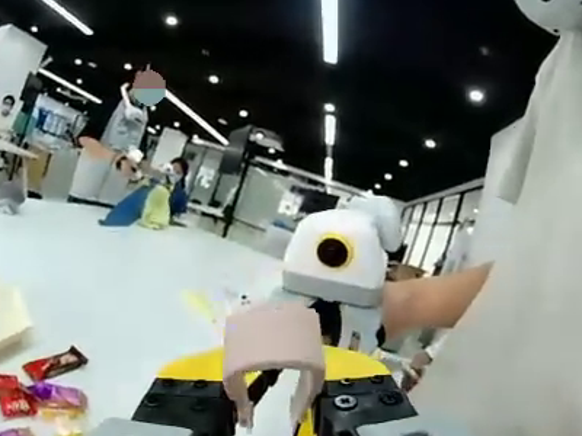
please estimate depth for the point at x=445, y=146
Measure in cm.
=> Maybe 402.4 cm.
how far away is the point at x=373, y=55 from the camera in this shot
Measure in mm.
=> It's 2746 mm away.
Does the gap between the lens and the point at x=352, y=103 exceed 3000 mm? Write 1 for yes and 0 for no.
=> 1
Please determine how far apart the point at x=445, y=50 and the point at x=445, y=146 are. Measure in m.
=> roughly 2.037 m
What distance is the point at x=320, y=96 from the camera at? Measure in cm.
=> About 400.5 cm from the camera.
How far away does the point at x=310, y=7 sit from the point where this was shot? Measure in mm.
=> I'd say 2342 mm.
